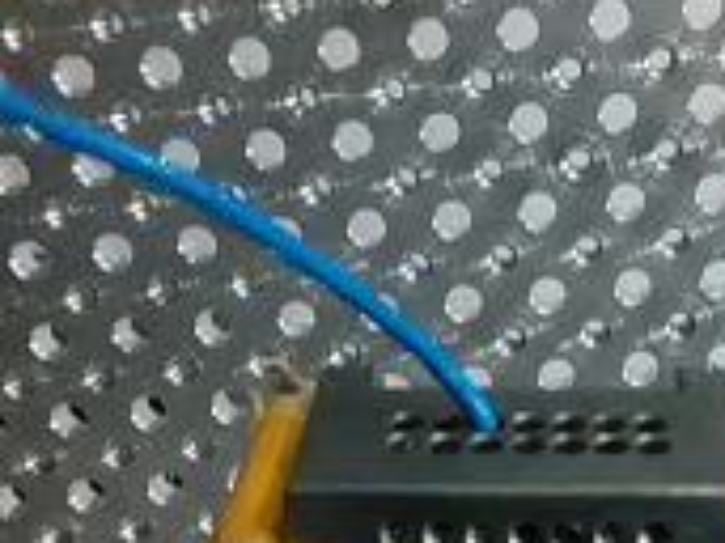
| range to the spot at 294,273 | 305 mm |
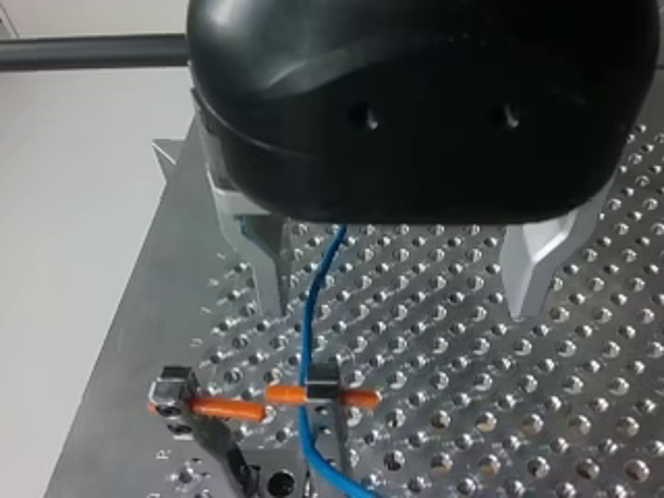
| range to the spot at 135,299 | 349 mm |
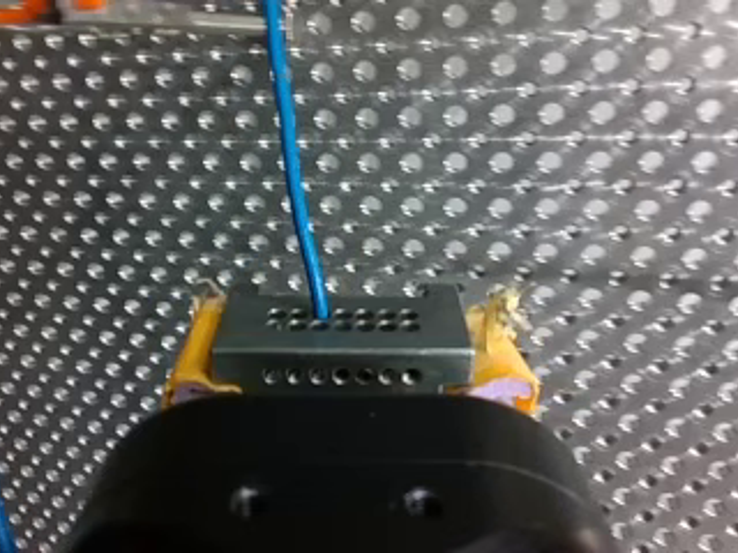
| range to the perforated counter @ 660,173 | 294 mm |
